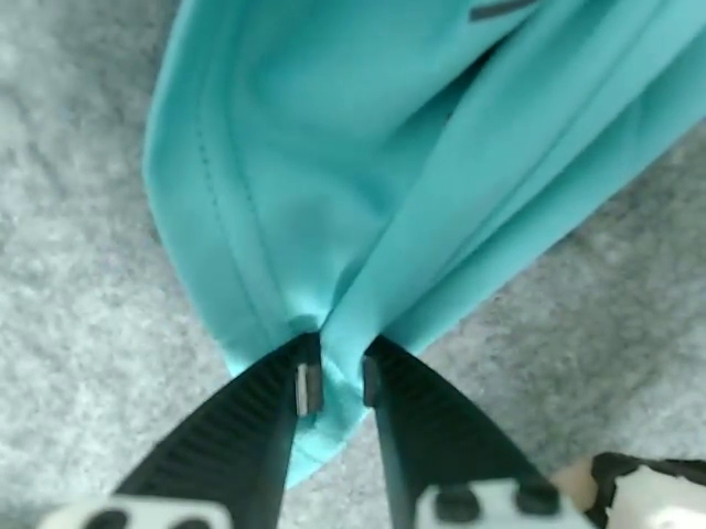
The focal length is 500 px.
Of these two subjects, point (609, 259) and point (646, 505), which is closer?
point (609, 259)

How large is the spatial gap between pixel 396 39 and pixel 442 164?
2.5 cm

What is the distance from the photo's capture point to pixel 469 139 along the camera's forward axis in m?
0.096

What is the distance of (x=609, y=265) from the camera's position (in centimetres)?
12.0

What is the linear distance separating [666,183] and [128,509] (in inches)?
4.81

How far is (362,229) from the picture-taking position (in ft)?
0.347

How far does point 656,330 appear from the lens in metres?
0.131

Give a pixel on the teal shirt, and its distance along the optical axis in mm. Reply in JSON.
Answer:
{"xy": [364, 164], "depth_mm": 100}

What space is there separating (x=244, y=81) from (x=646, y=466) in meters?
0.159

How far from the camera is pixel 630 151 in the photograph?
100mm

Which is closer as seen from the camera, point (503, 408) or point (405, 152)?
point (405, 152)

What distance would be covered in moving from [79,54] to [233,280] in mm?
50

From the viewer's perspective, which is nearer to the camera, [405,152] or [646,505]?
[405,152]

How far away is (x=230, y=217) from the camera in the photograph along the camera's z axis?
101 millimetres

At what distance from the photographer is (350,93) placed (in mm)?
90

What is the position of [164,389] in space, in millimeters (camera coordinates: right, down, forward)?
(-47, 31, 126)

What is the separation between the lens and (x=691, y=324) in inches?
5.16

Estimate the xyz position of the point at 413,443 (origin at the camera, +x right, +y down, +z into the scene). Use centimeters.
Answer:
(1.1, 3.2, 9.1)
